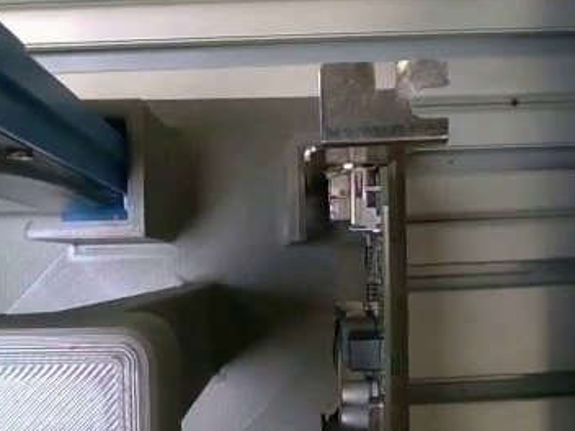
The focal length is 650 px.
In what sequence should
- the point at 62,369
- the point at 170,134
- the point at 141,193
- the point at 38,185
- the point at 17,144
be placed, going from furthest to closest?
the point at 170,134 > the point at 141,193 > the point at 38,185 > the point at 17,144 > the point at 62,369

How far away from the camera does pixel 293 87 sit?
22.5cm

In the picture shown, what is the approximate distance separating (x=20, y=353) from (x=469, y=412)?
0.178 metres

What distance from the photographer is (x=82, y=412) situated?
0.240ft

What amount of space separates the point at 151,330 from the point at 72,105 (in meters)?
0.080

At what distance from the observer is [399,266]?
13.6 cm

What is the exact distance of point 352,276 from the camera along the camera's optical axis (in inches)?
8.43

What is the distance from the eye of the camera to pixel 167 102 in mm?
222

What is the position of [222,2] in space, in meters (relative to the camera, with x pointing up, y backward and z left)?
(0.073, -0.229, 0.022)

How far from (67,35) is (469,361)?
0.179 meters

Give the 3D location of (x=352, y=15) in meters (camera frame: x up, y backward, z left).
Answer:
(0.068, -0.227, -0.022)

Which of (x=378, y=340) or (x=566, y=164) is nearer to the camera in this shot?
(x=378, y=340)

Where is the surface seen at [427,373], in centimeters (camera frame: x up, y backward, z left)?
(-5.5, -21.7, -4.8)

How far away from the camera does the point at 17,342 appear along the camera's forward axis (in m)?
0.075

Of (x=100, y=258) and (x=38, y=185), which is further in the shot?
(x=100, y=258)

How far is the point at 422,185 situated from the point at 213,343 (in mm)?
89

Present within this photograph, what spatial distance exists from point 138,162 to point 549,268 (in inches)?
5.55

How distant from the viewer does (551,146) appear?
0.222m

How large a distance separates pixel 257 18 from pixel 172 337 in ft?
0.543

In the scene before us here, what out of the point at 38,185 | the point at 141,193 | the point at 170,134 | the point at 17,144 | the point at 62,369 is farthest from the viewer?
the point at 170,134

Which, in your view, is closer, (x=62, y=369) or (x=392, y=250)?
(x=62, y=369)

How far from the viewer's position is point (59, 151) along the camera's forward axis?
0.134 metres

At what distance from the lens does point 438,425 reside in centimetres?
21.6
